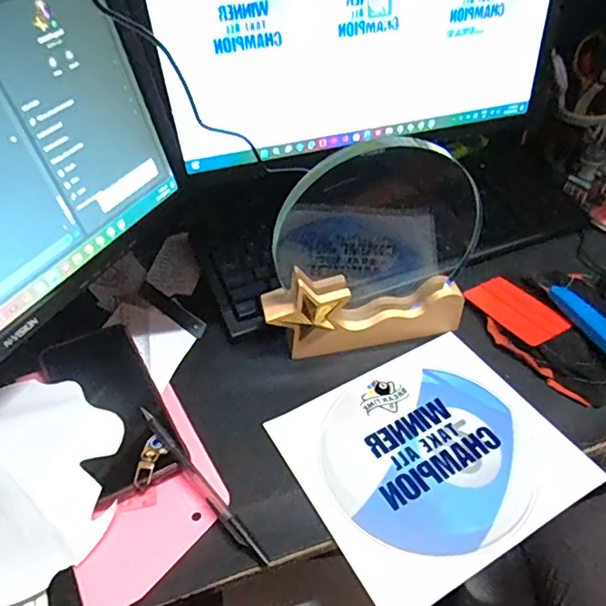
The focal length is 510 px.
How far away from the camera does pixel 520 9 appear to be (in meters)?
0.581

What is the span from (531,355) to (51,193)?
1.437 ft

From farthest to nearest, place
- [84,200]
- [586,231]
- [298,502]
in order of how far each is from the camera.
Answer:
[586,231] → [84,200] → [298,502]

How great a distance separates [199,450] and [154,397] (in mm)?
62

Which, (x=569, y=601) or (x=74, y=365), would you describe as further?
(x=569, y=601)

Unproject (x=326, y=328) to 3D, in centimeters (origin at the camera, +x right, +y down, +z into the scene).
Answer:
(2.2, 2.5, 47.4)

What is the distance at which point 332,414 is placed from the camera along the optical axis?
44.4 centimetres

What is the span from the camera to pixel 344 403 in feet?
1.481

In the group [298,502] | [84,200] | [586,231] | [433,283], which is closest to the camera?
[298,502]

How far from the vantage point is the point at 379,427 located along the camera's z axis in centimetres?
43.5

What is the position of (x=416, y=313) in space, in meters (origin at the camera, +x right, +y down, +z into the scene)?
(0.110, 0.012, 0.492)

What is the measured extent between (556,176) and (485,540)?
51.9 centimetres

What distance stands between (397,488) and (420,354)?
14.3 cm

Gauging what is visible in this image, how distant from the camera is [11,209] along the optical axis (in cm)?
39.4

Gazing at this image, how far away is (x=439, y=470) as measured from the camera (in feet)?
1.324

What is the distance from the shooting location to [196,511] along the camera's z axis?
38.5cm

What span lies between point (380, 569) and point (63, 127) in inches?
16.14

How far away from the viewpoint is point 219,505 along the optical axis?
0.376 meters

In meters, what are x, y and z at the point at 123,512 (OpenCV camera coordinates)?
(-0.135, 0.160, 0.383)

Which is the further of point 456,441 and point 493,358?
point 493,358

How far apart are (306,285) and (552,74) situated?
42.9 cm

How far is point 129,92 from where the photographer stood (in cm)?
46.8

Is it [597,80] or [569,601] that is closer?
[569,601]
